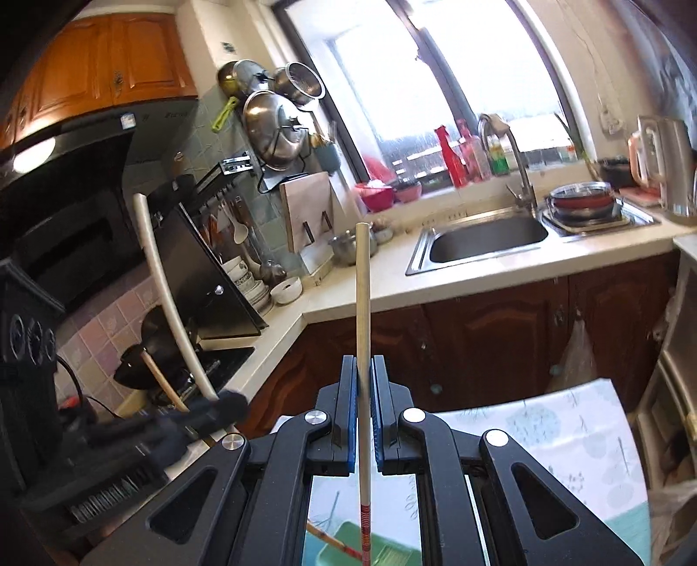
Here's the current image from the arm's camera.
camera depth of the spot at pixel column 526, row 318 (cm): 50.4
the spot at pixel column 559, row 469 observed depth (cm): 25.5
the spot at pixel column 503, row 440 depth value (cm): 6.4
the spot at pixel column 339, row 233 distance from lens (cm): 104.3
the spot at pixel column 408, row 112 distance to camera (cm): 92.7
closer: the spot at pixel column 560, row 463 or the spot at pixel column 411, row 185: spot at pixel column 560, row 463
